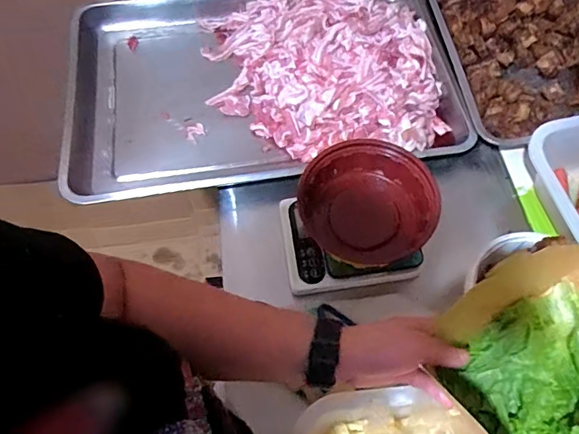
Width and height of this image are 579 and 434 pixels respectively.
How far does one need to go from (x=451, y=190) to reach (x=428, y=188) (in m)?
0.158

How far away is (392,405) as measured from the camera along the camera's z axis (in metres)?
0.480

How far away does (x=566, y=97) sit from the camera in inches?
28.90

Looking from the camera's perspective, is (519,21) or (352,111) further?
(519,21)

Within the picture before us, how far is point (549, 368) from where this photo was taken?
0.422 meters

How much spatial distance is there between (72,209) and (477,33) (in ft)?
2.301

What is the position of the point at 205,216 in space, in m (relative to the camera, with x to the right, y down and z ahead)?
(-0.118, -0.003, 0.677)

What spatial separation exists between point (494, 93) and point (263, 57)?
1.236ft

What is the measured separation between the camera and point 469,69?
0.756 m

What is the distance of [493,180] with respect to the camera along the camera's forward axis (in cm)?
71.8

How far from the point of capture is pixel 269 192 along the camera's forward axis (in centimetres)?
69.4

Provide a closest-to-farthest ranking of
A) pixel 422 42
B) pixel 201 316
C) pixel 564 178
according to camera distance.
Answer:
pixel 201 316 < pixel 564 178 < pixel 422 42

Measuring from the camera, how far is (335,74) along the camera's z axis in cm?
71.6

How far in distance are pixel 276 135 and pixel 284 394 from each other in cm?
36.6

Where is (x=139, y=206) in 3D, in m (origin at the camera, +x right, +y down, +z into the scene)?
(-0.203, -0.016, 0.656)

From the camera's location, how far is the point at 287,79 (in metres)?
0.735

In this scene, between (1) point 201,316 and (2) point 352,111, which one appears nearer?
(1) point 201,316

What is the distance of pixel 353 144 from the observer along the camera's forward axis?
63.0 centimetres

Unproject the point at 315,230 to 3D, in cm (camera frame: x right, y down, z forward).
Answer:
(3.5, 1.7, 62.6)

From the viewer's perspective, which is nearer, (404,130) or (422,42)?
(404,130)

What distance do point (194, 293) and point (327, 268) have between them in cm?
24.2

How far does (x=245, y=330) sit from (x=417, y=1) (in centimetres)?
66.8

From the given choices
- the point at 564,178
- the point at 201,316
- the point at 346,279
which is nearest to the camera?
the point at 201,316
